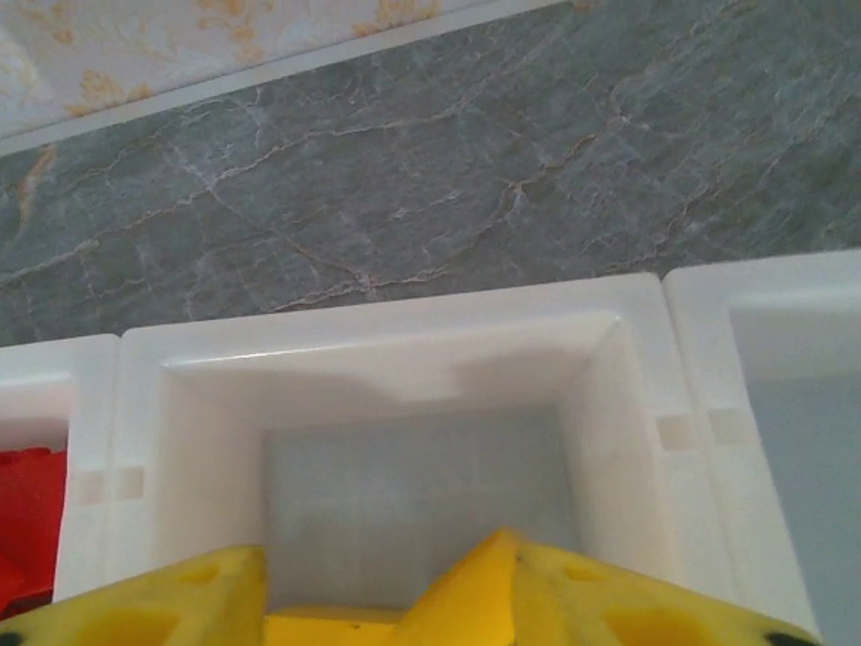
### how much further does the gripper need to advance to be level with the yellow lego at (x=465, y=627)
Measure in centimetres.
2.4 centimetres

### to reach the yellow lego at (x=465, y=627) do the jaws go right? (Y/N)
Y

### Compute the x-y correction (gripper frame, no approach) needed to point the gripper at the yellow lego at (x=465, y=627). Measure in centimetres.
right by 1.7 centimetres / down by 4.3 centimetres

